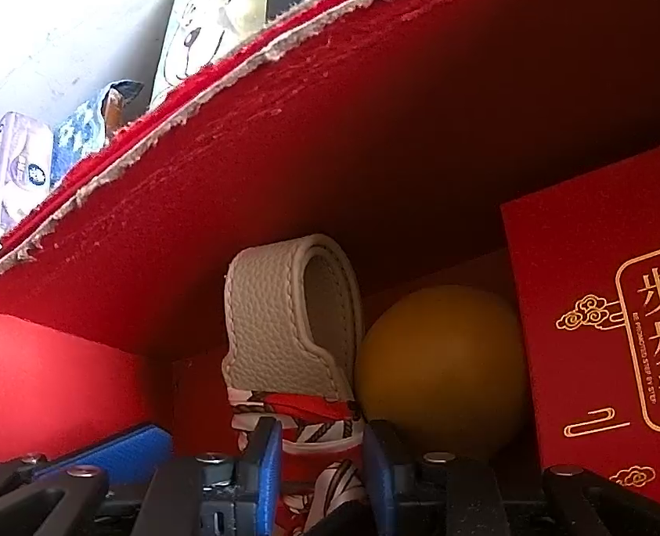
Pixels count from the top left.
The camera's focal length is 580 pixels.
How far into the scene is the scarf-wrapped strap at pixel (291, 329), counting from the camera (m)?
Somewhere near 0.17m.

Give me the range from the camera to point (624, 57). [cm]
Close to 12cm.

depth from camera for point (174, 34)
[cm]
Its depth is about 45cm.

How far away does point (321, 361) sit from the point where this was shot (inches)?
Its depth is about 7in.

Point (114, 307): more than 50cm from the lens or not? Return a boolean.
false

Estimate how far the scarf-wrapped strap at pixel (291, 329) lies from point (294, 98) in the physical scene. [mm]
Just about 69mm.

